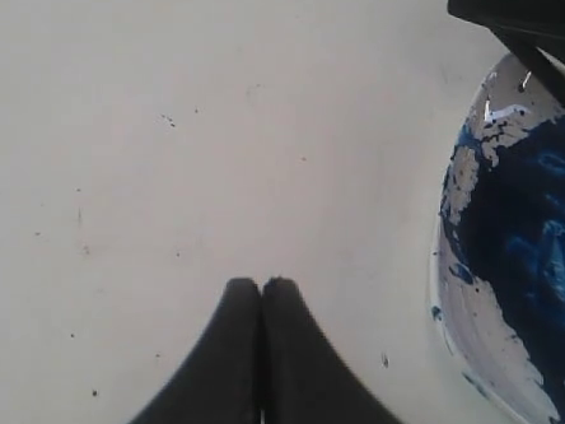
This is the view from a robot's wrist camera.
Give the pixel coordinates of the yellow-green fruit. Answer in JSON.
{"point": null}
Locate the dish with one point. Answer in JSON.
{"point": [479, 326]}
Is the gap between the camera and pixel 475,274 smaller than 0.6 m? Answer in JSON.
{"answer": true}
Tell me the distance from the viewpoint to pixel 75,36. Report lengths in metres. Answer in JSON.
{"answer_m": 0.313}
